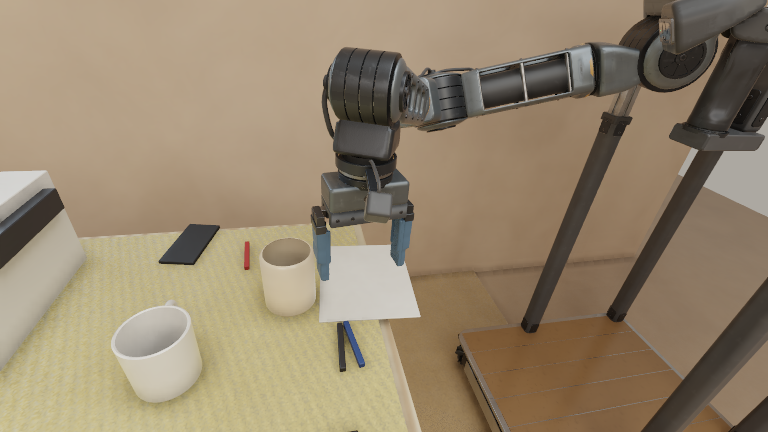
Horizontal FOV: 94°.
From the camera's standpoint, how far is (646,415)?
45.44 inches

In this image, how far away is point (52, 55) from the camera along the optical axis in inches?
42.32

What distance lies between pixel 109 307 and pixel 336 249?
0.417 m

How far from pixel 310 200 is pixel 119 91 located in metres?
0.727

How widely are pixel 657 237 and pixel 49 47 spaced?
81.34 inches

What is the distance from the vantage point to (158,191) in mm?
1353

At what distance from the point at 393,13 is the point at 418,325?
1.224 m

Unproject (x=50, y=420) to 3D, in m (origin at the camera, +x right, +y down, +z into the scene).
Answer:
(-0.425, 0.260, 0.459)

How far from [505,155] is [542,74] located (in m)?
0.982

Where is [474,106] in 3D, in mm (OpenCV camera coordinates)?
(167, -202, 665)

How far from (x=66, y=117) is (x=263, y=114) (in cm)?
60.9

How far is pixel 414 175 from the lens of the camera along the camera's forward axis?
5.094 ft

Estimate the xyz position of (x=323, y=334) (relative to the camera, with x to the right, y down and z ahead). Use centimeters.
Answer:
(-10.1, 19.8, 60.2)

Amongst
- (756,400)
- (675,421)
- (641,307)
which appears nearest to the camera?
(675,421)

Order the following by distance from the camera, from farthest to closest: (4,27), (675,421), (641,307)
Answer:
(641,307) → (4,27) → (675,421)

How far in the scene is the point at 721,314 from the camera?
1.787 metres

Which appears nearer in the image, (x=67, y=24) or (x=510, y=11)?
(x=67, y=24)

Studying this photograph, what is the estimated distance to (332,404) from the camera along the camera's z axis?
501mm

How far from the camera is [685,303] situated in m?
1.839

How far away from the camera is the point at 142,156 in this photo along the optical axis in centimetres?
127.7

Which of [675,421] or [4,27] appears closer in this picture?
[675,421]

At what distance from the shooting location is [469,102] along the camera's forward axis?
26.26 inches

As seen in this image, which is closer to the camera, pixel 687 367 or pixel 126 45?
pixel 126 45
